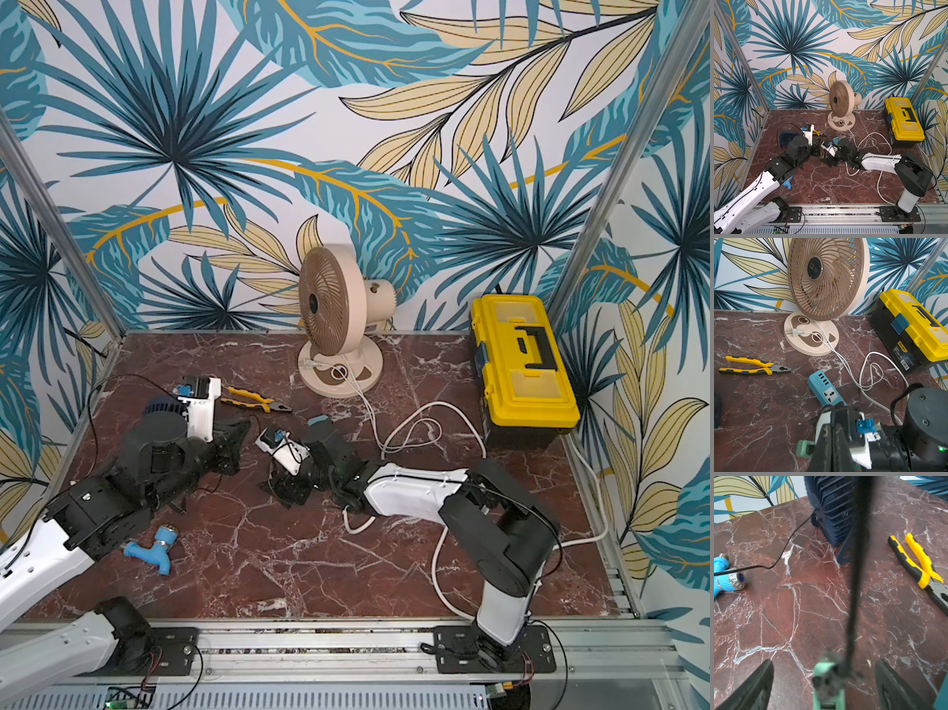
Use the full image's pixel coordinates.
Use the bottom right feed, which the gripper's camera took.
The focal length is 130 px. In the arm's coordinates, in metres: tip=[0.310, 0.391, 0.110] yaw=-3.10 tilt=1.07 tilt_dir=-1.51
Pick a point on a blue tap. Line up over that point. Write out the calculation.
Blue tap: at (720, 579)
Where the gripper would land: (826, 676)
Offset right in the image ~ -0.182 m
Offset up in the image ~ 0.132 m
Image right, in the arm's axes = (cos(yaw), sin(yaw)) = (cos(-3.10), sin(-3.10)) = (-0.999, -0.042)
Image up, in the arm's axes = (-sin(yaw), cos(yaw)) = (0.042, -0.999)
Move = offset right * image right + offset up * image up = -0.182 * (-0.999, -0.042) + 0.132 * (0.042, -0.999) = (0.187, -0.124) m
Target = tip + move = (0.310, 0.391) + (0.187, -0.124) = (0.497, 0.267) m
Distance to move = sqrt(0.187**2 + (-0.124)**2) = 0.224 m
Already lined up (within 0.02 m)? 0.224 >= 0.02, so no
